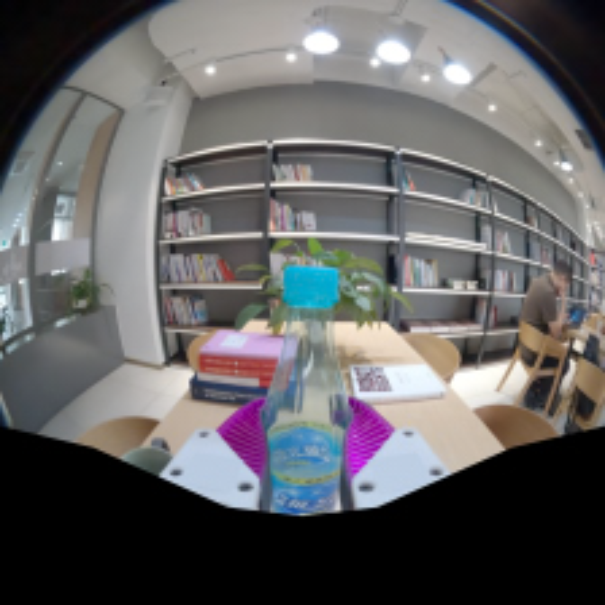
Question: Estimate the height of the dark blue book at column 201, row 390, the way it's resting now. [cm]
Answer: About 4.7 cm

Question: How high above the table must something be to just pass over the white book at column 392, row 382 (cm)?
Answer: About 2.2 cm

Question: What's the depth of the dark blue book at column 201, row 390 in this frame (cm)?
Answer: About 46.8 cm

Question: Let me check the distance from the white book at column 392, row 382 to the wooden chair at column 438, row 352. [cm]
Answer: About 50.6 cm

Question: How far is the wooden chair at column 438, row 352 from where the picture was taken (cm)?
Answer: About 89.0 cm

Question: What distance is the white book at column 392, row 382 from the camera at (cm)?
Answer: About 54.0 cm

